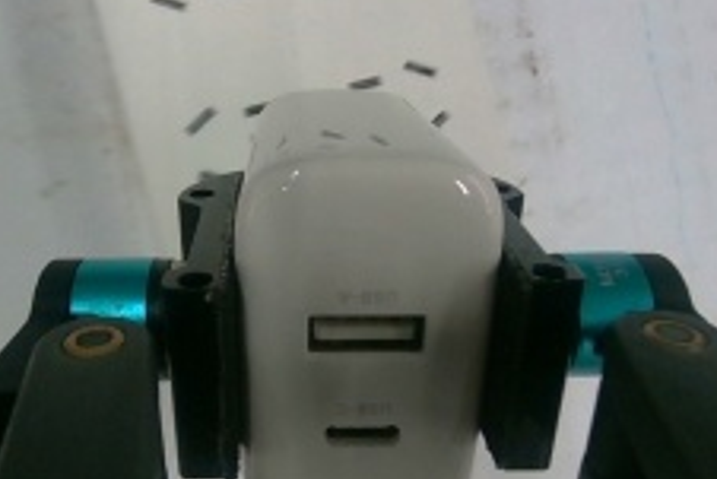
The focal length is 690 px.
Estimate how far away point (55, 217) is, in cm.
18.1
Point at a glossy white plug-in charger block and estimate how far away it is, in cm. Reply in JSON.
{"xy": [369, 214], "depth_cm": 8.3}
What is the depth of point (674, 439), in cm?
6.0
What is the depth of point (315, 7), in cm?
16.2
